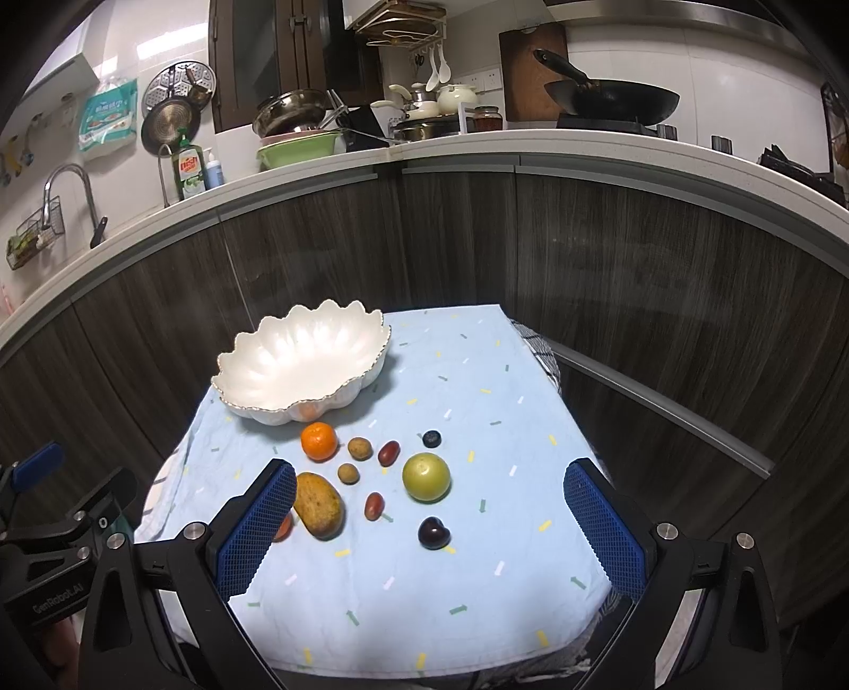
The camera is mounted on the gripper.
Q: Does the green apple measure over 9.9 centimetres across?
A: No.
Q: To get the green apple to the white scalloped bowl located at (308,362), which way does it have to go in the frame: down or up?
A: Up.
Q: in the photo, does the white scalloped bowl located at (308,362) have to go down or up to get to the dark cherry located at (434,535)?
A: Down.
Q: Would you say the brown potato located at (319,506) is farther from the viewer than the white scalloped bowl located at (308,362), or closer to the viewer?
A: Closer.
